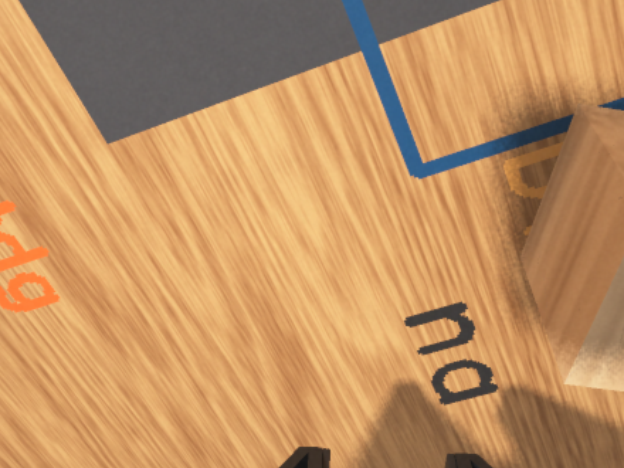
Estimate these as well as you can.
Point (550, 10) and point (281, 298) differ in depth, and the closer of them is point (550, 10).
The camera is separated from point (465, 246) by 0.15 meters.
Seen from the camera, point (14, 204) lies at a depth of 0.14 meters.
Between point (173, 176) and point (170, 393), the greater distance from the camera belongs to point (170, 393).
